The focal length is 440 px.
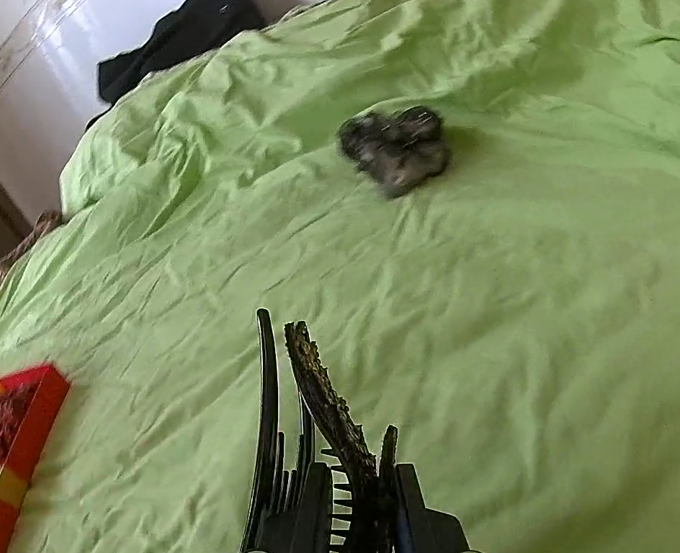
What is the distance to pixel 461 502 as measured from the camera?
15.4 centimetres

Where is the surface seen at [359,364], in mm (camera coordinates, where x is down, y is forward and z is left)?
(47, 234, -10)

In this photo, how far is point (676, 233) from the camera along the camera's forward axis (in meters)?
0.21

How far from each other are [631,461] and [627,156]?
0.851 feet

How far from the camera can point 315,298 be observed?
0.960 ft

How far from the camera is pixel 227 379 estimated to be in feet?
0.87

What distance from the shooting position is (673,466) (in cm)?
12.4

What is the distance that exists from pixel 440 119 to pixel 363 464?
31.8 centimetres

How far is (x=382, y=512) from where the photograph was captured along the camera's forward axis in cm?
9.9

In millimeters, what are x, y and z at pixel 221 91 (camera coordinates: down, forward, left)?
(-239, 515, 148)

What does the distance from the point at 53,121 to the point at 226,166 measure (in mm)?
822

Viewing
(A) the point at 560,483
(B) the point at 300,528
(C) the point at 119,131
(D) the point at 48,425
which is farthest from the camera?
(C) the point at 119,131

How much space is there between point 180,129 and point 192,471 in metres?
0.47

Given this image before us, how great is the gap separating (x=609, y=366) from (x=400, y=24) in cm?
40.1

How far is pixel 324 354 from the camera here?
0.815 feet

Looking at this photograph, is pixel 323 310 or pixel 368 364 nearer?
pixel 368 364

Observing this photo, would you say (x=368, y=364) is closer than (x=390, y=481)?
No

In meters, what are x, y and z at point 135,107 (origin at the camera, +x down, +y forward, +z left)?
(-0.277, 0.608, 0.316)

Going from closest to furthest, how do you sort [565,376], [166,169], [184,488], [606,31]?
[565,376] < [184,488] < [606,31] < [166,169]

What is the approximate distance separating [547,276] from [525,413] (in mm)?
92

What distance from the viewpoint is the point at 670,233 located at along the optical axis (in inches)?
8.57

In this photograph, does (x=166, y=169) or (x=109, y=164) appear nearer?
(x=166, y=169)

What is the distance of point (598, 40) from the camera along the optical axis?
1.130 feet
